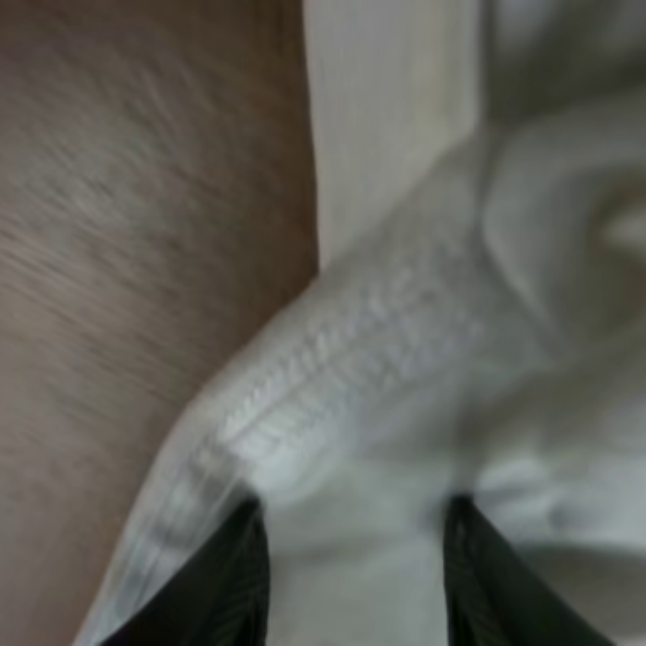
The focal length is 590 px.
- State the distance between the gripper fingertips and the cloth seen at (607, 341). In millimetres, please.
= 50
